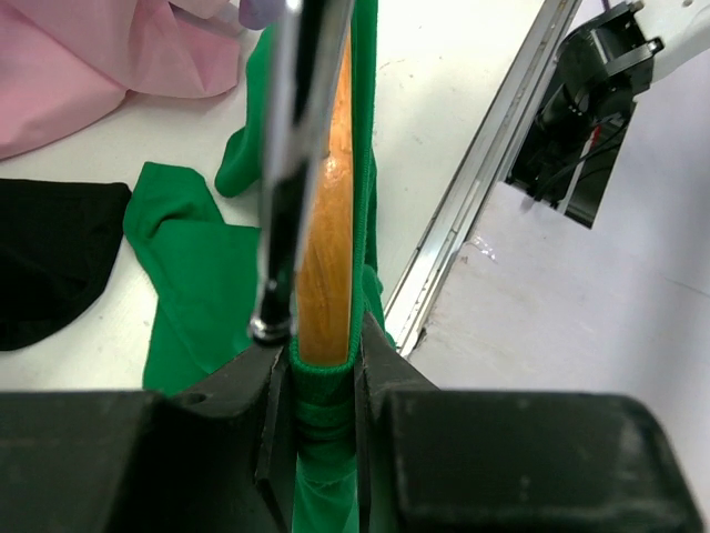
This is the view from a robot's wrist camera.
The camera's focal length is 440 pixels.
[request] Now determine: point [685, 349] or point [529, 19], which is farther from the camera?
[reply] point [529, 19]
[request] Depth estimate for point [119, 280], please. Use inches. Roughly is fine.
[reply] about 18 in
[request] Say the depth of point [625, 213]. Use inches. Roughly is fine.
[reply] about 21 in
